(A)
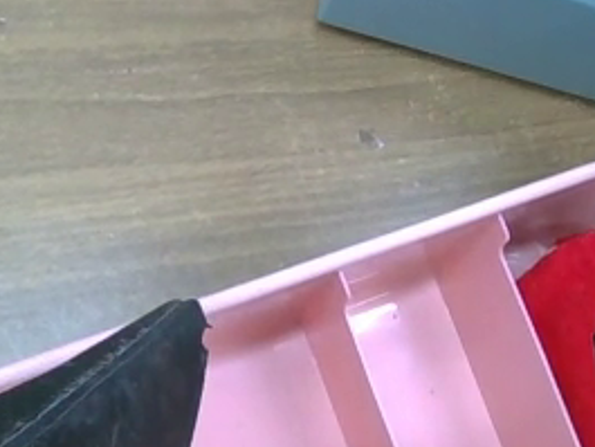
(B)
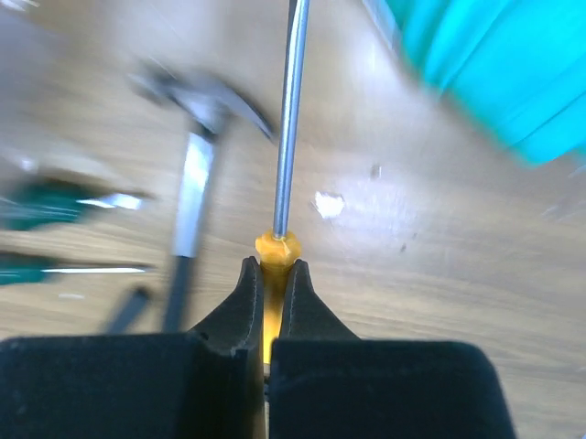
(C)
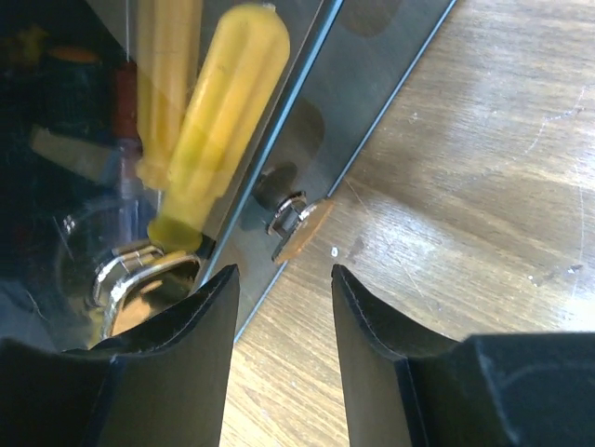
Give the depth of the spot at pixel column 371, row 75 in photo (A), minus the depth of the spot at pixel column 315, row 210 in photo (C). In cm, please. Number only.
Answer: 20.2
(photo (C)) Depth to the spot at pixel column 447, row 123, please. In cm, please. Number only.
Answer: 16.1
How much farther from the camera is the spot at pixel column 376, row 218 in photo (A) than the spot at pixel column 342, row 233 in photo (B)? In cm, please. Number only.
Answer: 11.7
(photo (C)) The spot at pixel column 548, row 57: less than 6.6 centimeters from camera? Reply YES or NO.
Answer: NO
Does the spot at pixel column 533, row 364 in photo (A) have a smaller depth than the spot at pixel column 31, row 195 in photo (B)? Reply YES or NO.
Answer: NO
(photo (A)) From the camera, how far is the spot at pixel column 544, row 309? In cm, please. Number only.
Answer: 31.9
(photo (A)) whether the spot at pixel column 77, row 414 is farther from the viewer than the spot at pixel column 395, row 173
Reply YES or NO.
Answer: NO
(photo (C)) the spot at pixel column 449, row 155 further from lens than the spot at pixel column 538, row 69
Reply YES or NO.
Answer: YES
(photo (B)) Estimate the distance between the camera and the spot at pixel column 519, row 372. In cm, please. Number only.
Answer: 28.9
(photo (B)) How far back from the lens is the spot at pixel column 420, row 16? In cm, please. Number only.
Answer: 16.1
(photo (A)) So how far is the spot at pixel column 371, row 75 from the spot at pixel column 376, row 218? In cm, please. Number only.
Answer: 6.4
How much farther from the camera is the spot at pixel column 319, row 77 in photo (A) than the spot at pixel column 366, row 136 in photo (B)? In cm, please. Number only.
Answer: 15.4
